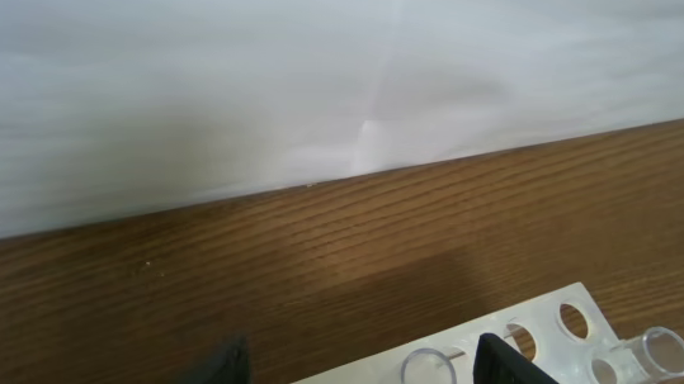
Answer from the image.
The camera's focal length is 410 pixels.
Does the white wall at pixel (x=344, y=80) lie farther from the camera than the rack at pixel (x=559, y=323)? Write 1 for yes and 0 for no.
1
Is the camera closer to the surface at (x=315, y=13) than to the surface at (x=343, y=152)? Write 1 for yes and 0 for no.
1
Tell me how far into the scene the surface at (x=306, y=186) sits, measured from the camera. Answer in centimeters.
about 30.6 centimeters
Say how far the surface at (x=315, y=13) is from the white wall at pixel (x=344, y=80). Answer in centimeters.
about 4.7 centimeters
